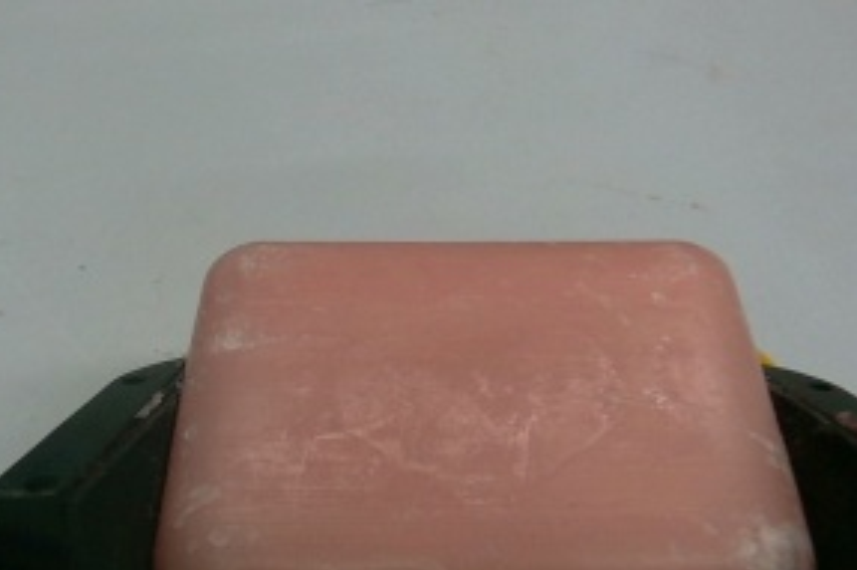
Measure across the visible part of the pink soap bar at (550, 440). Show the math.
Physical span ≈ 7.2 cm
Endpoints: (177, 440), (780, 440)
Span in pixels = 780 − 177 = 603 px
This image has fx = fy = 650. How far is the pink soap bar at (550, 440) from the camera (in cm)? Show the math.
Distance = focal length × physical span / span in pixels = 650 × 7.2 / 603 = 7.8 cm
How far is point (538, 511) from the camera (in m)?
0.072
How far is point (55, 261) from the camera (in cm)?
20.0
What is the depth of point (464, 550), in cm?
7.0
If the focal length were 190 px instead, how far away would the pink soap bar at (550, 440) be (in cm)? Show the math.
Distance = focal length × physical span / span in pixels = 190 × 7.2 / 603 = 2.3 cm
